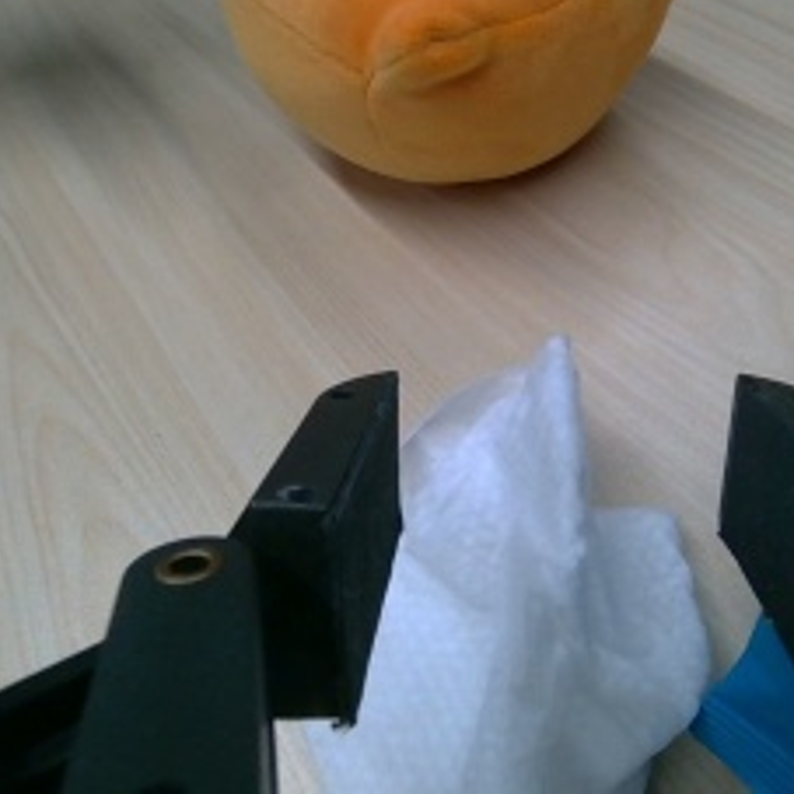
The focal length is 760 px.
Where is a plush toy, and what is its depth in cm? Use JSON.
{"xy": [445, 61], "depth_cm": 19.6}
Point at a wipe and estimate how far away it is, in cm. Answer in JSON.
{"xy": [536, 655], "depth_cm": 13.1}
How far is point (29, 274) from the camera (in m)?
0.264
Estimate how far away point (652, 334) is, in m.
0.211
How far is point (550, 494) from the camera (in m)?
0.144
